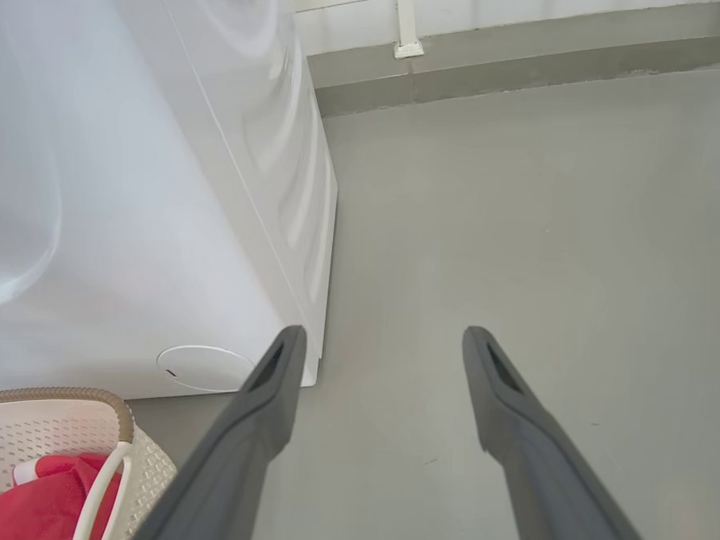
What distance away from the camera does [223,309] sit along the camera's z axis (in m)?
0.342

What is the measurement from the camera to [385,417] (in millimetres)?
430

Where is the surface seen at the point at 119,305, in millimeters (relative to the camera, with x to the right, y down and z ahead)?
(-209, 31, 343)

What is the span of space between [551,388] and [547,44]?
2.711ft

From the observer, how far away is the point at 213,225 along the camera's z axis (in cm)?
27.4

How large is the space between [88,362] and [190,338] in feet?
0.424

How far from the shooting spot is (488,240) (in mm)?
590

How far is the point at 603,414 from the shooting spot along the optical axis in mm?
392

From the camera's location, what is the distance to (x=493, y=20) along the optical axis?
99.1 centimetres

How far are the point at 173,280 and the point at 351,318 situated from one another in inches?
10.29

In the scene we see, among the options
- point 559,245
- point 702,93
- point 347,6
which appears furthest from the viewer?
point 347,6

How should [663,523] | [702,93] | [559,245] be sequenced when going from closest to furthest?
[663,523], [559,245], [702,93]

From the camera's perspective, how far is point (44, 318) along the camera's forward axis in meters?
0.357

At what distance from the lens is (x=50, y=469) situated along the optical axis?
40.6 centimetres

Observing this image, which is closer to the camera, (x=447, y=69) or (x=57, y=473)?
(x=57, y=473)

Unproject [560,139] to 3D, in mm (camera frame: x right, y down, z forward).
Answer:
(378, -246, 743)

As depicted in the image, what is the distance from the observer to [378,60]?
95.1 centimetres

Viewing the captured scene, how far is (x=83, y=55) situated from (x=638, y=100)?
0.954 m

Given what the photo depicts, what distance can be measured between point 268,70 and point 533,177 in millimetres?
488

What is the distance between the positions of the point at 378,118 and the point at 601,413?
2.476ft

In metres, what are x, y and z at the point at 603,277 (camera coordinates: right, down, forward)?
(0.314, 0.010, 0.507)

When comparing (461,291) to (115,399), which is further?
(461,291)

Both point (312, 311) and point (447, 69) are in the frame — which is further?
point (447, 69)
